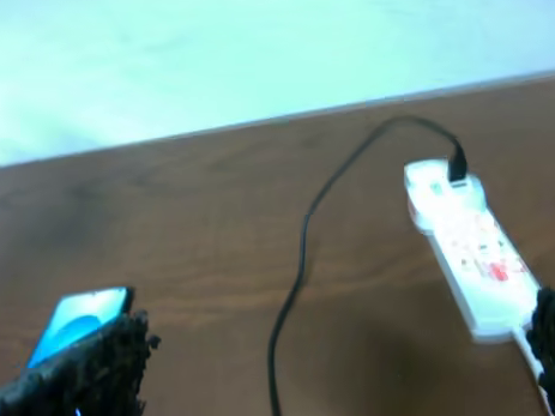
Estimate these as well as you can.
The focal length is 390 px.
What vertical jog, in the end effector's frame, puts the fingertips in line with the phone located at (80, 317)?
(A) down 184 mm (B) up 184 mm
A

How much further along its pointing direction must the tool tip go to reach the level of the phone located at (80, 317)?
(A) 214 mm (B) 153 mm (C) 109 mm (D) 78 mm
A

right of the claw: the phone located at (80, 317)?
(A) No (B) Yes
A

